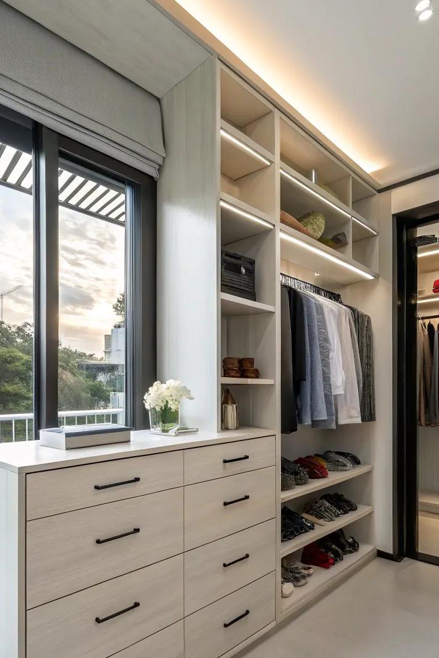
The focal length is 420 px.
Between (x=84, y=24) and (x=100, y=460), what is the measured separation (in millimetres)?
1745

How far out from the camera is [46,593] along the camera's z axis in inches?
45.7

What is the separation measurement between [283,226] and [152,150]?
2.45 ft

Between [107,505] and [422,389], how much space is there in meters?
2.96

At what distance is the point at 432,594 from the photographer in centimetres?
223

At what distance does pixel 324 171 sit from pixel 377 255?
0.70 m

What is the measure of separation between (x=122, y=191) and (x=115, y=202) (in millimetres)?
80

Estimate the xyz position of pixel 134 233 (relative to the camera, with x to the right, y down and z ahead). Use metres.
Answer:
(-0.43, -0.48, 2.32)

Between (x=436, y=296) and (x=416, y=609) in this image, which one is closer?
(x=416, y=609)

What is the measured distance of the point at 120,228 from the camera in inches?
90.9

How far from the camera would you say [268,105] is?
7.51ft

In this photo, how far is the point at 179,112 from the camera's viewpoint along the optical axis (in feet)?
7.40

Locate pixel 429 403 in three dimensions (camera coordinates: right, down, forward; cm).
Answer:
(178, 64, 340)

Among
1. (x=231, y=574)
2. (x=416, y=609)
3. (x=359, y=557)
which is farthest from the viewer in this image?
(x=359, y=557)

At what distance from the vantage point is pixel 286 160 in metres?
2.80

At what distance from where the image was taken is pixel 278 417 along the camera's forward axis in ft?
6.80

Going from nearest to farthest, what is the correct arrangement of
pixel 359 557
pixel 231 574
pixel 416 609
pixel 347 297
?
pixel 231 574, pixel 416 609, pixel 359 557, pixel 347 297

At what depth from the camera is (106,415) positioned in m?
2.13

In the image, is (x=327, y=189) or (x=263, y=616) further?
(x=327, y=189)

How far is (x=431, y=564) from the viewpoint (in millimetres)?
2663

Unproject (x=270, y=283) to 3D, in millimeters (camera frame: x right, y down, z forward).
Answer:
(268, -224, 2220)

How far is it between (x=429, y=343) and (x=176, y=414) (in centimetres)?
259

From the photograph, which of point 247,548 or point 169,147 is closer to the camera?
point 247,548
